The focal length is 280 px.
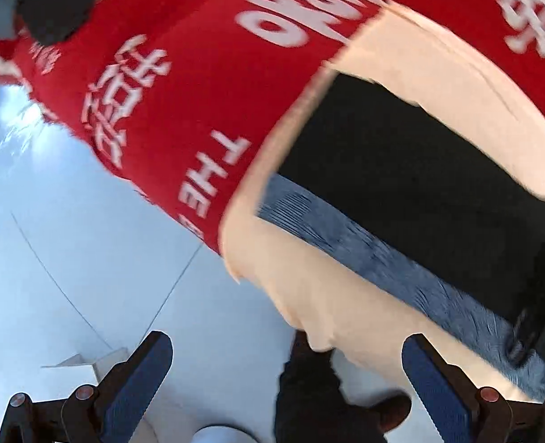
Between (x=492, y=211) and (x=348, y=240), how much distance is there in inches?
7.19

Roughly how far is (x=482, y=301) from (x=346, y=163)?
21.4 centimetres

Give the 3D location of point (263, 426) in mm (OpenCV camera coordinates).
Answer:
(-35, 616, 674)

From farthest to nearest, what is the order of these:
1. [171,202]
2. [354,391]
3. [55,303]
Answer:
[55,303] → [354,391] → [171,202]

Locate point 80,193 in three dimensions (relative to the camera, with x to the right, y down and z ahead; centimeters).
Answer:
(-74.8, -13.2, 89.7)

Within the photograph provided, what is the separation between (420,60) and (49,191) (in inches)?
53.51

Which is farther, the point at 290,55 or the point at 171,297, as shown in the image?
the point at 171,297

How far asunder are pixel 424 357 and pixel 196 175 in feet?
0.95

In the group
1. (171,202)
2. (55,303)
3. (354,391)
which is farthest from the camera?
(55,303)

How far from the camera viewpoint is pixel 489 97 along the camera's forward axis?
0.29 meters

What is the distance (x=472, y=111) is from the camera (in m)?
0.29

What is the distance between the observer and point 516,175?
0.871ft

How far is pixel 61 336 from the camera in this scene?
0.83m

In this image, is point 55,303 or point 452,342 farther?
point 55,303

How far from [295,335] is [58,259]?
972 millimetres

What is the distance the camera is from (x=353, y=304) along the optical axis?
27.9 centimetres

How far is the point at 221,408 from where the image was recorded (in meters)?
0.70

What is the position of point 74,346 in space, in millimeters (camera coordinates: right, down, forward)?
(-801, 464, 811)

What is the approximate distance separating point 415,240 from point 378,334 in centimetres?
11.5

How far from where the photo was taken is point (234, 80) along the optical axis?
1.004ft

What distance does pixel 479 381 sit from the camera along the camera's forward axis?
0.777 ft

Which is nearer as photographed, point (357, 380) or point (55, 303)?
point (357, 380)

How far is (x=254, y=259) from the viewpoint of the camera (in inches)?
12.44
